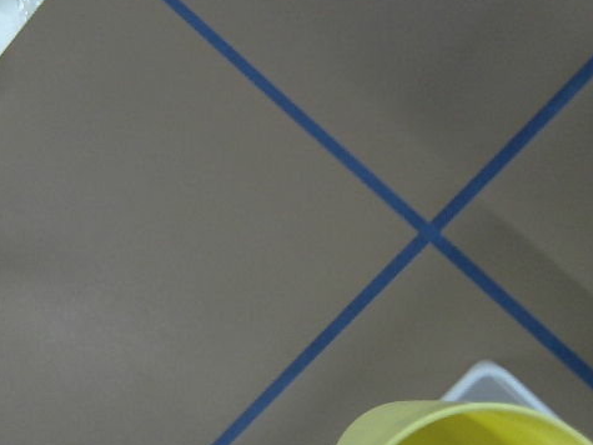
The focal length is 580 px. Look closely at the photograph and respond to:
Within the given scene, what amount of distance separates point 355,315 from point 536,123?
18.3 centimetres

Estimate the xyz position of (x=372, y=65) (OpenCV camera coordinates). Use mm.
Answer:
(57, -117, 436)

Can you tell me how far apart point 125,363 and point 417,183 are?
27.4cm

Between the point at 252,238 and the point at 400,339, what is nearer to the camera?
the point at 400,339

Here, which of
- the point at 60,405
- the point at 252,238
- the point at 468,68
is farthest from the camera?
the point at 60,405

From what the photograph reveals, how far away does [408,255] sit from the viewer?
41.4cm

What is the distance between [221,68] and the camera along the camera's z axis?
473 mm

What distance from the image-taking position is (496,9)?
0.413 meters

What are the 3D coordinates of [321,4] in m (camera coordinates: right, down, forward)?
(0.019, -0.170, 0.453)

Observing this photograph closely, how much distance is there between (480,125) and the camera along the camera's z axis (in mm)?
409

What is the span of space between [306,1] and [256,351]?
10.81 inches

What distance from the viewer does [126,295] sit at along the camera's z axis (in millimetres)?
480

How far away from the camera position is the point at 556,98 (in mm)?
395

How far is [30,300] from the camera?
508 millimetres

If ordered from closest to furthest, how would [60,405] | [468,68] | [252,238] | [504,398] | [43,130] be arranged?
[504,398], [468,68], [252,238], [60,405], [43,130]

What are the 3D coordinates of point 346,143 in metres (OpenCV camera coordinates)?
(0.037, -0.060, 0.436)

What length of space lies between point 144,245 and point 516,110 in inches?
11.96

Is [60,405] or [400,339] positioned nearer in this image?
[400,339]

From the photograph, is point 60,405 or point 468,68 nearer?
point 468,68

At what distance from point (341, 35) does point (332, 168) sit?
103 millimetres

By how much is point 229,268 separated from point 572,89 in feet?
0.910

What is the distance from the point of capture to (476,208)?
404mm

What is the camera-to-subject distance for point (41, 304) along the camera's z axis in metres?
0.504
